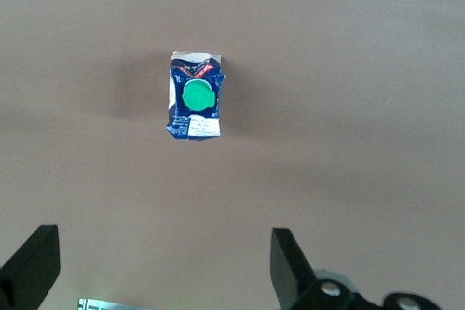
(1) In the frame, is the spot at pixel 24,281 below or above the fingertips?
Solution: below
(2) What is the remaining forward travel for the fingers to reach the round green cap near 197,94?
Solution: approx. 229 millimetres
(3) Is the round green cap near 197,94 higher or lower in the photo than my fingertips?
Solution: higher
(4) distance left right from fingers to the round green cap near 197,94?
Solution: 18 millimetres right
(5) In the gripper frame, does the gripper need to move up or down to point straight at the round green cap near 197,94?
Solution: up
